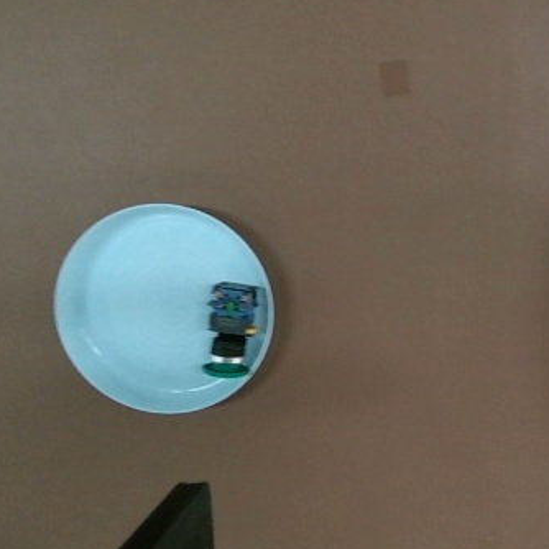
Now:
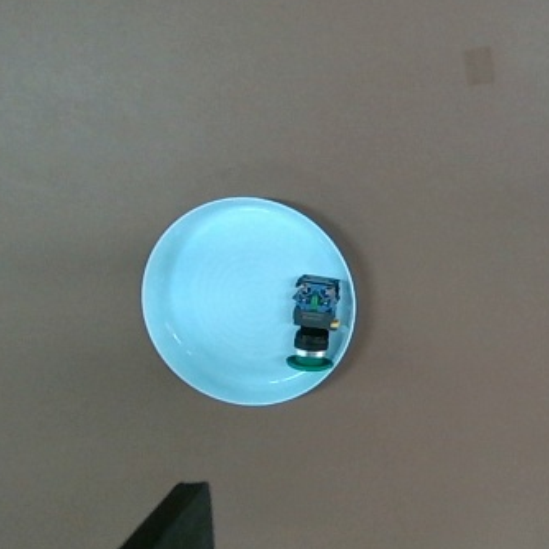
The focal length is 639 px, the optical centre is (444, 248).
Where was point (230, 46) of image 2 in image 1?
[150, 56]
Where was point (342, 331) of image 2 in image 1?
[260, 338]
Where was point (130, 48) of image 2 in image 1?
[49, 55]
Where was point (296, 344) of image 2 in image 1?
[213, 351]
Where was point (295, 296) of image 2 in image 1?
[211, 303]
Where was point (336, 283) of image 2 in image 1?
[253, 290]
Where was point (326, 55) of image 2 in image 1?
[245, 65]
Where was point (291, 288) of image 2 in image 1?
[208, 295]
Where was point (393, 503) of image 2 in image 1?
[313, 514]
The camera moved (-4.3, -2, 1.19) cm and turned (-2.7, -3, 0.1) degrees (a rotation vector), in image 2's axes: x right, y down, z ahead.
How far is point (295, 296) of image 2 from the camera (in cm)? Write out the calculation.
Same point in image 1: (211, 303)
Lens distortion: small
Without the rotation = (211, 303) rotated by (2.7, 3, -0.1) degrees = (249, 272)
Disparity in x = 249 − 295 = -46 px
Pixels from centre = 249 − 444 = -195 px
Depth = (focal length × move right − pixels from centre × move ahead) ÷ disparity = (639 × (-4.3) − (-195) × 1.19) ÷ (-46) = (-2747.7 − (-232.05)) ÷ (-46) = -2515.65 ÷ (-46) = 54.7 cm
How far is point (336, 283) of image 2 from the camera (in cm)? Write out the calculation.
Same point in image 1: (253, 290)
Lens distortion: small
Without the rotation = (253, 290) rotated by (2.7, 3, -0.1) degrees = (289, 260)
Disparity in x = 289 − 336 = -47 px
Pixels from centre = 289 − 444 = -155 px
Depth = (focal length × move right − pixels from centre × move ahead) ÷ disparity = (639 × (-4.3) − (-155) × 1.19) ÷ (-47) = (-2747.7 − (-184.45)) ÷ (-47) = -2563.25 ÷ (-47) = 54.5 cm
